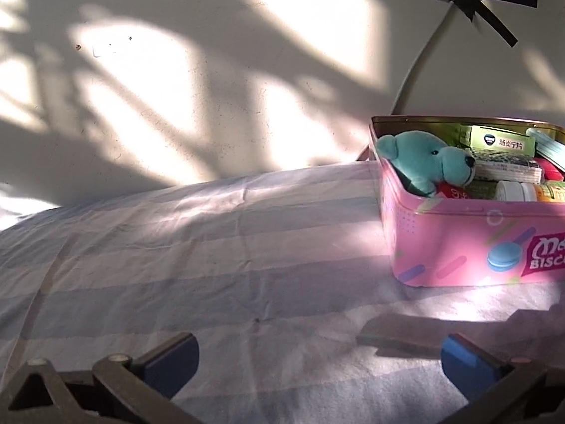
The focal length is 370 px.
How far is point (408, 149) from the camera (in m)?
0.298
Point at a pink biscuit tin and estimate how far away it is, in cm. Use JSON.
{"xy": [442, 242], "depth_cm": 25.0}
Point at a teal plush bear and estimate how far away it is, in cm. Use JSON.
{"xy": [420, 157], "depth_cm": 29.4}
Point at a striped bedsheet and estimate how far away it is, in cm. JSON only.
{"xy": [273, 267], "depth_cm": 30.5}
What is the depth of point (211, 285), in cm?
28.8
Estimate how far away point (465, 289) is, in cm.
26.5
